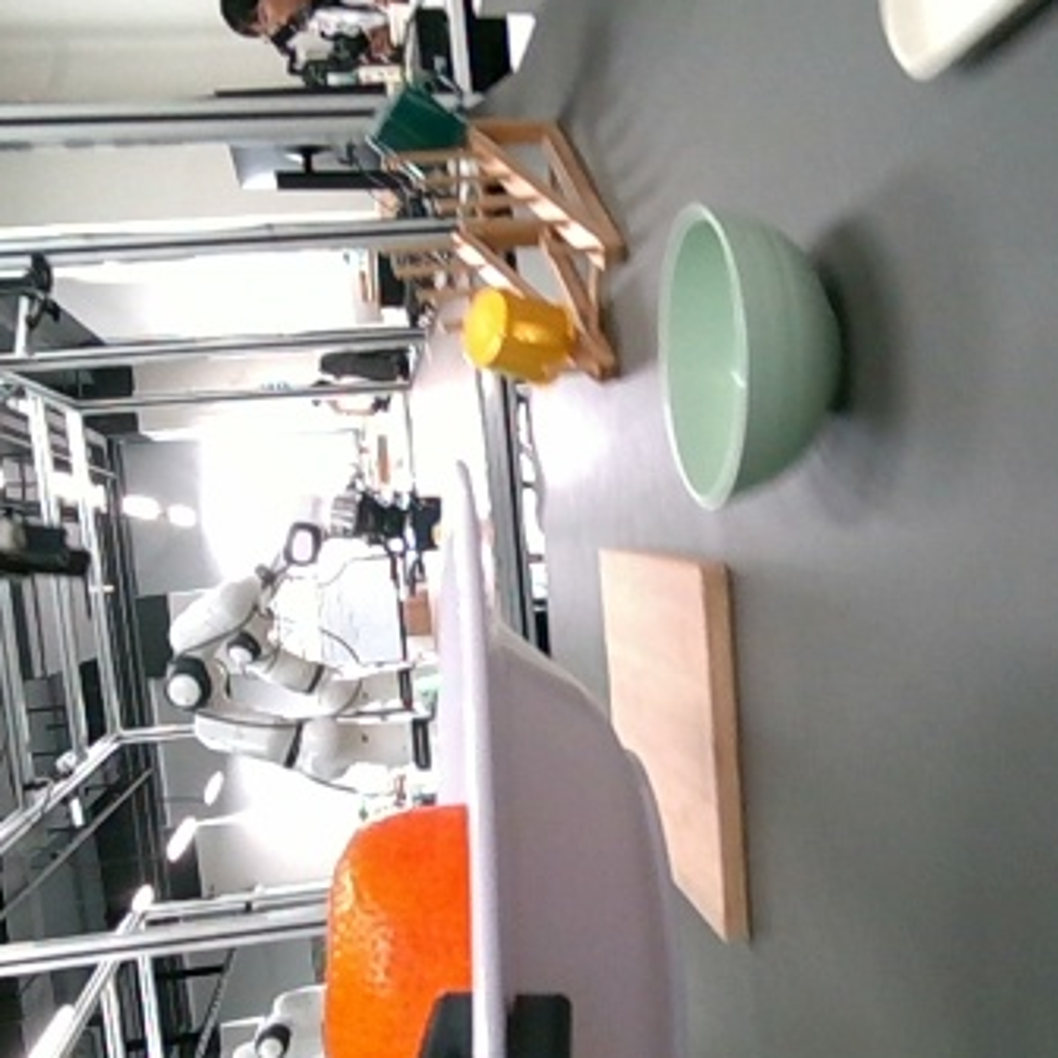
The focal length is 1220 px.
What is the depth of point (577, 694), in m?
0.198
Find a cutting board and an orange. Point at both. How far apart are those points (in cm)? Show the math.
Cutting board: pixel (669, 656), depth ~ 84.8 cm
Orange: pixel (398, 946), depth ~ 21.1 cm
Gap across the image ~ 11.6 cm
Depth gap = 84.8 - 21.1 = 63.7 cm
Distance = sqrt(gap across the image**2 + depth gap**2) = sqrt(11.6**2 + 63.7**2) = 64.7 cm
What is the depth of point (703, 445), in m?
0.630
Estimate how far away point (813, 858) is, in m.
0.636
